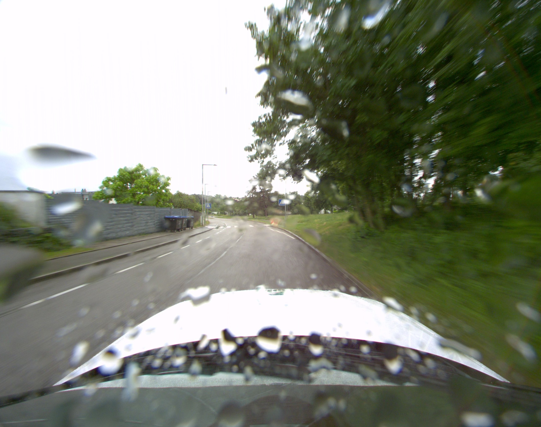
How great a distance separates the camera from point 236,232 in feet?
57.9

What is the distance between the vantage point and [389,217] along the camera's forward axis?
10222 millimetres

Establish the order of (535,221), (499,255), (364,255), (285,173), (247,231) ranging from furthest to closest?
(247,231)
(285,173)
(364,255)
(499,255)
(535,221)

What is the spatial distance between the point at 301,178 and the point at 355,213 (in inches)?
140

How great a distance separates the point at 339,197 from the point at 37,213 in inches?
1446

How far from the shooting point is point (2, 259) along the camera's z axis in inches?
244

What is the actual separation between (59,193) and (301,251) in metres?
58.8

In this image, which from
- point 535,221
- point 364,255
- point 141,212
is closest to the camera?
point 535,221

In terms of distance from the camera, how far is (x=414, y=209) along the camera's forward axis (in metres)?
9.02

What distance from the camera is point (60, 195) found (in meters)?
37.0

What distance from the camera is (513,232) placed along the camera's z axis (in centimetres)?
351

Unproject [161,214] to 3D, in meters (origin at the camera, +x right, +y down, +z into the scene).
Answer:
(-9.23, 0.20, 16.59)

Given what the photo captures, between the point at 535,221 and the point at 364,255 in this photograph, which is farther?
the point at 364,255

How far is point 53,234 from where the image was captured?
305 inches

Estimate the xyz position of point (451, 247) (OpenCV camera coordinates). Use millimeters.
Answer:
(3805, 741, 4341)

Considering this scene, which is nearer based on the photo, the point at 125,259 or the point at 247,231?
the point at 125,259

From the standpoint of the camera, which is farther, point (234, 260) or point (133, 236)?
point (133, 236)

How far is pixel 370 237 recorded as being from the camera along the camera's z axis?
8.18m

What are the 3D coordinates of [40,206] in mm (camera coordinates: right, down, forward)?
(-8931, -226, 7734)

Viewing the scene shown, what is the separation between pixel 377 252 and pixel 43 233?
11.7 m

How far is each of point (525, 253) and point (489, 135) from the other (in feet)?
7.38

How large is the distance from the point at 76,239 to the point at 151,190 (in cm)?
1414

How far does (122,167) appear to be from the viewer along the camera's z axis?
19.9 metres
